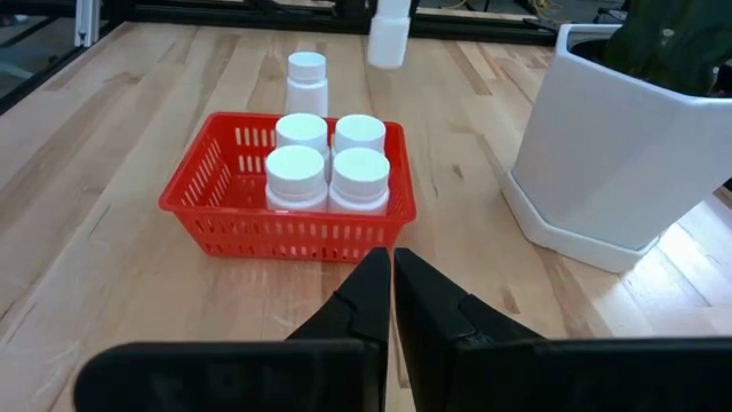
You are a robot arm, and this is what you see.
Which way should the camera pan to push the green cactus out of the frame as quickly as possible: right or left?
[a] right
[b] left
[b] left
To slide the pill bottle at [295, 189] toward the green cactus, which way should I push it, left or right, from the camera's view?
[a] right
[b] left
[a] right
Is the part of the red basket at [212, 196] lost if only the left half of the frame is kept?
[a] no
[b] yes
[a] no
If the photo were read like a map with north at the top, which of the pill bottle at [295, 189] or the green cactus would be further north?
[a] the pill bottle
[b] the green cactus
[b] the green cactus
